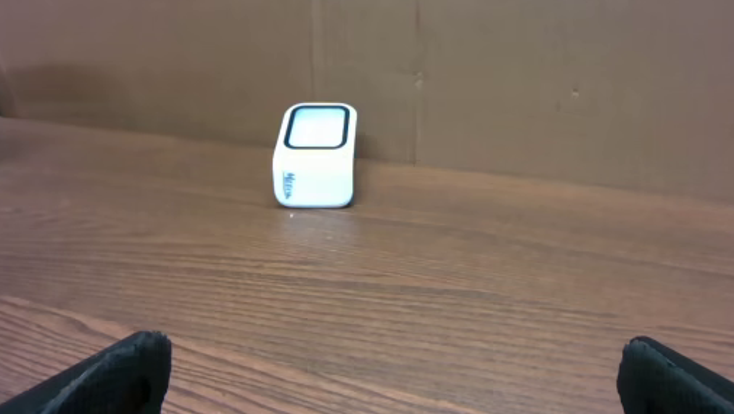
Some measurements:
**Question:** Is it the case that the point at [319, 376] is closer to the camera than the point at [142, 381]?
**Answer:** No

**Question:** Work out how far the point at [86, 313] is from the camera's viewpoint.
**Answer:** 39.3 cm

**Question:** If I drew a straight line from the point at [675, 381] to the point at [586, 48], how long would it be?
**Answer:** 52.8 cm

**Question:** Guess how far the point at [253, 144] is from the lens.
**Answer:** 74.1 cm

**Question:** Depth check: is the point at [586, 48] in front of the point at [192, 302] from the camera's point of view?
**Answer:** No

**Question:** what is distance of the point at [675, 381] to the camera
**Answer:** 7.5 cm

